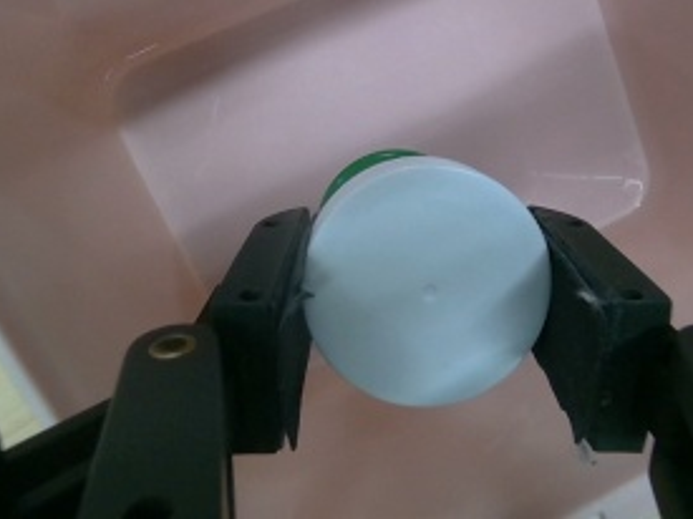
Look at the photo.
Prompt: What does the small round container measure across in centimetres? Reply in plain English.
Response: Approximately 4.0 centimeters.

